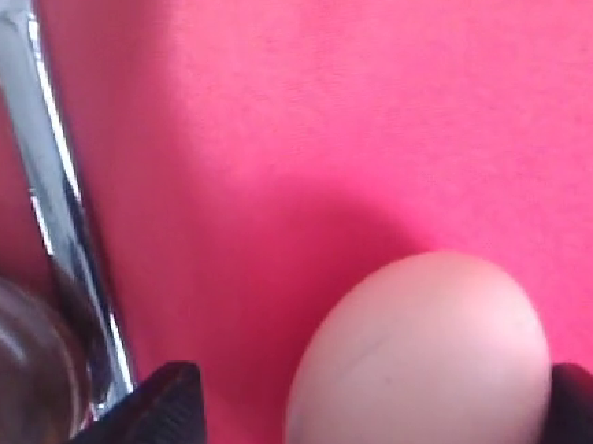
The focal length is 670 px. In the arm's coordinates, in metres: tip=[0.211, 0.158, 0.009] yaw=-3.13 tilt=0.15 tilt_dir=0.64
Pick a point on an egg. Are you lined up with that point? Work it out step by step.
Egg: at (421, 391)
Going straight down, the gripper lands at: (376, 414)
Gap right in the image ≈ 0.007 m
Gap up in the image ≈ 0.017 m
Image right, in the arm's axes = (cos(yaw), sin(yaw)) = (cos(-3.13), sin(-3.13)) = (-1.000, -0.012)
Image up, in the arm's axes = (-sin(yaw), cos(yaw)) = (0.012, -1.000)
Move = gap right × image right + gap up × image up = 0.007 × (-1.000, -0.012) + 0.017 × (0.012, -1.000) = (-0.007, -0.017) m
Target = tip + move = (0.211, 0.158) + (-0.007, -0.017) = (0.204, 0.141) m
Distance to move = √((-0.007)² + (-0.017)²) = 0.018 m
Lined up (within 0.02 m)? 0.018 < 0.02, so yes
